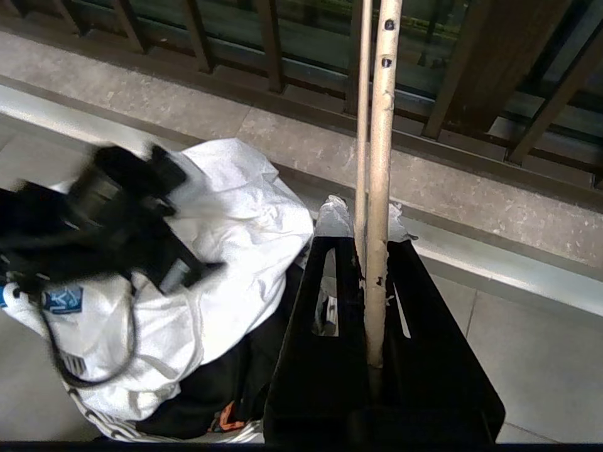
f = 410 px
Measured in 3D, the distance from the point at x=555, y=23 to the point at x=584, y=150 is 22.0 centimetres.
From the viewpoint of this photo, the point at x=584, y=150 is 57.1 centimetres away.
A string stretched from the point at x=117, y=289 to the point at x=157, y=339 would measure 7.8 centimetres.
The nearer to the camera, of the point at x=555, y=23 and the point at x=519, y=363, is the point at x=555, y=23.
